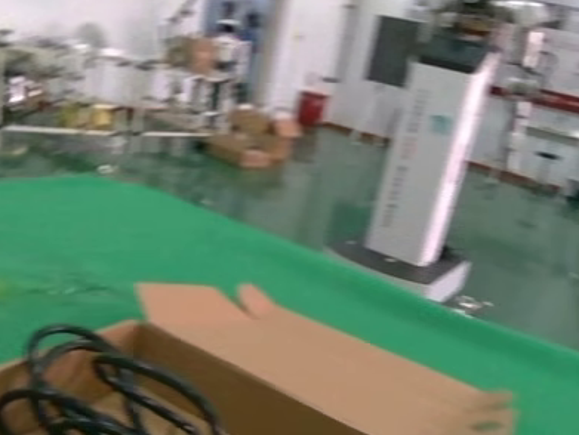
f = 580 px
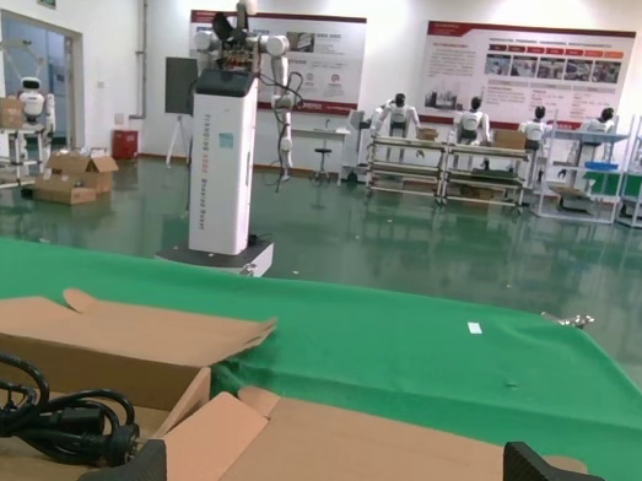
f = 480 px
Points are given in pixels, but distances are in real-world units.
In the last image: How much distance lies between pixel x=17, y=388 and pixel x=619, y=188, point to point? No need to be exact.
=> 609 cm.
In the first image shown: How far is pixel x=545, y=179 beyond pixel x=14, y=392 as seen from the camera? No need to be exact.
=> 550 cm.
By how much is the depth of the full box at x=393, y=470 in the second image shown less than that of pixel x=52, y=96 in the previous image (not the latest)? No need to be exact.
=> 433 cm.
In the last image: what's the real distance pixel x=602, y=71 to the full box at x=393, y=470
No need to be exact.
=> 689 cm.
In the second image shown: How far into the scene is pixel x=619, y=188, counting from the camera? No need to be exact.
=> 533 cm.
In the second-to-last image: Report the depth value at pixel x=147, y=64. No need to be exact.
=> 487 cm.
